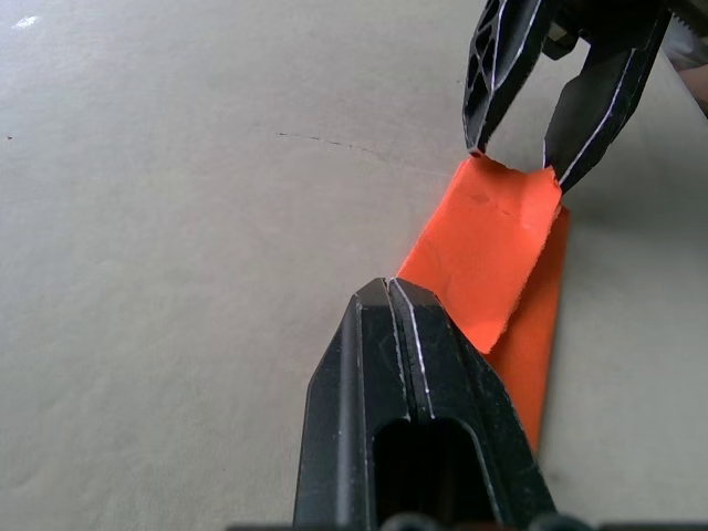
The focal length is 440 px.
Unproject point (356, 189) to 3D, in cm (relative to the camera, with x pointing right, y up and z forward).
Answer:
(0.1, 2.3, 13.4)

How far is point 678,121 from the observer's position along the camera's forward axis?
20.2 centimetres

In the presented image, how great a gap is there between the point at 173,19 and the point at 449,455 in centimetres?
17.8

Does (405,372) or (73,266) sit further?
(73,266)

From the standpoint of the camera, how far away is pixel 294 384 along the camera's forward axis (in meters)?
0.09

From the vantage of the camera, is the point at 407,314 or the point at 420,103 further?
the point at 420,103

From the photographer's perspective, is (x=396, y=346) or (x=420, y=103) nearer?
(x=396, y=346)

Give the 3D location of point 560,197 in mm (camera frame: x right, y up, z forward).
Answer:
(63, 20, 132)

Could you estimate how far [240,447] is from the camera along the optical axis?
84 mm

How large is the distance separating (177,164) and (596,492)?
133 mm

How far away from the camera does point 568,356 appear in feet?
0.38

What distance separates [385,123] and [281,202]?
0.187ft

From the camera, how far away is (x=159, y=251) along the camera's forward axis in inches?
4.15

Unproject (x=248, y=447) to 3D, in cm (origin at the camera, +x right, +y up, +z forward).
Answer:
(-2.0, -3.5, 8.4)

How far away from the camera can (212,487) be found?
79mm

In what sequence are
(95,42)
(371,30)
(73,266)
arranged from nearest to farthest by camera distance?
(73,266) → (95,42) → (371,30)

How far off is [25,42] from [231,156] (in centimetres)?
7.8

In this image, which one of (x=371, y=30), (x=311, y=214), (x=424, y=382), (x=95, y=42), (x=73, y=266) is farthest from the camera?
(x=371, y=30)

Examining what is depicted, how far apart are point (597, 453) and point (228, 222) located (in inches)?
4.17

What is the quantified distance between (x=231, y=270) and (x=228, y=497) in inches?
1.98

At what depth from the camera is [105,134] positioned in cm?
12.3

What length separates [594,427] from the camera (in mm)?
103

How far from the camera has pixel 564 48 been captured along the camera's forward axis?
156mm
